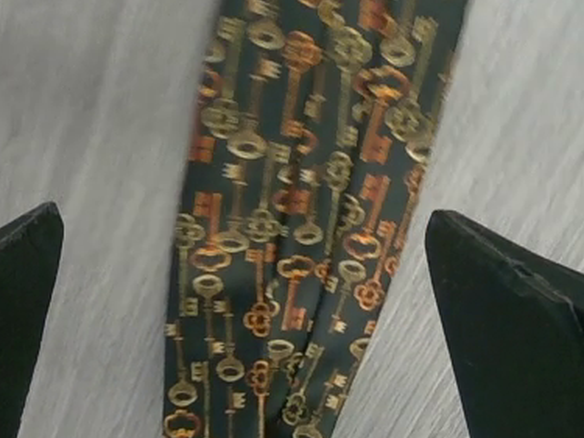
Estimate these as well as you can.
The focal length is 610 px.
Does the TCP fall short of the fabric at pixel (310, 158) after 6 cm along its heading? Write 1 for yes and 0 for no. 0
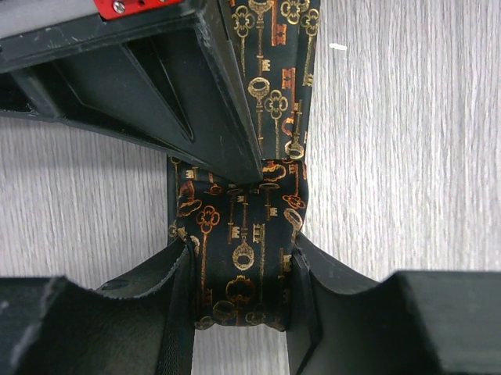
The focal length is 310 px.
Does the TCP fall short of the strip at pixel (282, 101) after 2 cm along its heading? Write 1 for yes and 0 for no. 1
